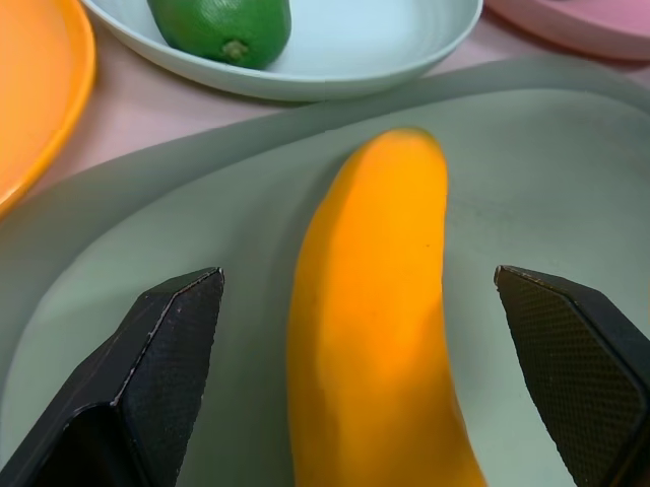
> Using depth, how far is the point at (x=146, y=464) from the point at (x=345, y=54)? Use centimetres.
18.2 centimetres
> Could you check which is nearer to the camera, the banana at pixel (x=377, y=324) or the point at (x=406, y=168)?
the banana at pixel (x=377, y=324)
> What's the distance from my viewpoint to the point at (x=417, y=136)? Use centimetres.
13.4 centimetres
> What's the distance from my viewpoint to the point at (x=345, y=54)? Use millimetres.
189 millimetres
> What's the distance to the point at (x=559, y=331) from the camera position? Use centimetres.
7.6 centimetres
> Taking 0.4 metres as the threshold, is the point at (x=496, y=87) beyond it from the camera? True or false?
false
